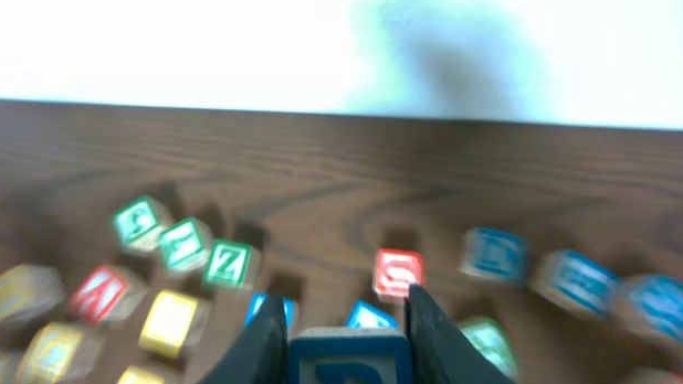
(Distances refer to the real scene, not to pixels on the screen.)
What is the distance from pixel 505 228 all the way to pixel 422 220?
2.63 inches

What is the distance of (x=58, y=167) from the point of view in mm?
330

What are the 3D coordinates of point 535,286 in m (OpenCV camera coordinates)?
(0.148, 0.072, 0.274)

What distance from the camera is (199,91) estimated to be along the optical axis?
31.9 cm

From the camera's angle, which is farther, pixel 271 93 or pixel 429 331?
pixel 271 93

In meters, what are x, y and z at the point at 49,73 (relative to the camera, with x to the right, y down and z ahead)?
(-0.257, -0.104, 0.309)

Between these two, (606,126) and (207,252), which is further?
(606,126)

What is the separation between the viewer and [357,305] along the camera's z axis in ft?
0.816

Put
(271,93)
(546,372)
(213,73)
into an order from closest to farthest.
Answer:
(546,372)
(213,73)
(271,93)

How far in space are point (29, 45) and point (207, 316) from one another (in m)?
0.255

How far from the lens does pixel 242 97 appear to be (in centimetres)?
32.3

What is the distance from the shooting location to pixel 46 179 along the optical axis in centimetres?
32.7

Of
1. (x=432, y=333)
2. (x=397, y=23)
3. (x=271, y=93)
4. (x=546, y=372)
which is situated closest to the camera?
(x=432, y=333)

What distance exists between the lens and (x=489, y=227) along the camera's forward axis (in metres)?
0.292

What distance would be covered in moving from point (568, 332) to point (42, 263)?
0.426 metres

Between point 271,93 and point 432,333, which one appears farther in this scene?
point 271,93

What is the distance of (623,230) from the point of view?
0.287m

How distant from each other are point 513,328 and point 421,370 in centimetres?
23.1

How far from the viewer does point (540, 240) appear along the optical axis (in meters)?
0.287

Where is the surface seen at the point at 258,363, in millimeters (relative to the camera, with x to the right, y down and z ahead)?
(-15, 31, 63)

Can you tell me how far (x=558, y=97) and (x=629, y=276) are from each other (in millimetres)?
149

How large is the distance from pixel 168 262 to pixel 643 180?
1.279 ft

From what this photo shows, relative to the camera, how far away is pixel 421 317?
7.7cm
